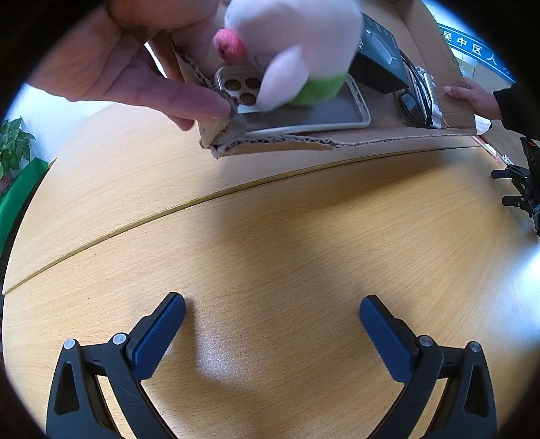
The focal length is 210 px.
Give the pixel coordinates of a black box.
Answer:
[378, 57]

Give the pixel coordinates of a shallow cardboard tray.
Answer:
(338, 144)

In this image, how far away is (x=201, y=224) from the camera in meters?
0.14

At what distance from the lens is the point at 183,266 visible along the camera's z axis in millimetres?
121

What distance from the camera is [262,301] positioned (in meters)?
0.11

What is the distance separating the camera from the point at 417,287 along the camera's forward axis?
0.363 feet

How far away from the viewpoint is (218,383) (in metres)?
0.08

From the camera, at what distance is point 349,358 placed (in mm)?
91

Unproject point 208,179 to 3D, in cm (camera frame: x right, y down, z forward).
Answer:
(-5.1, -4.4, 16.0)

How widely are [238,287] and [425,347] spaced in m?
0.10

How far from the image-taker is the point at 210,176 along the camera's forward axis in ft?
0.53

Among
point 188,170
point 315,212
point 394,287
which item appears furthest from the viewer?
point 188,170

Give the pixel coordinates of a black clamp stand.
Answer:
(523, 199)

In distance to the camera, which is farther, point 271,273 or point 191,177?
point 191,177

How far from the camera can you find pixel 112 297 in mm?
105

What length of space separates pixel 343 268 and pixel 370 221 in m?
0.05

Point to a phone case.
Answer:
(321, 111)

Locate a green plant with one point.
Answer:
(12,145)

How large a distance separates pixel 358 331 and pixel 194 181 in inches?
6.27

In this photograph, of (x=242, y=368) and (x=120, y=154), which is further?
(x=120, y=154)

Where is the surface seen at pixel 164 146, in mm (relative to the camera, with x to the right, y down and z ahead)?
(-117, -96, 193)

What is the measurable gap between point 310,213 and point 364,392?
119 mm
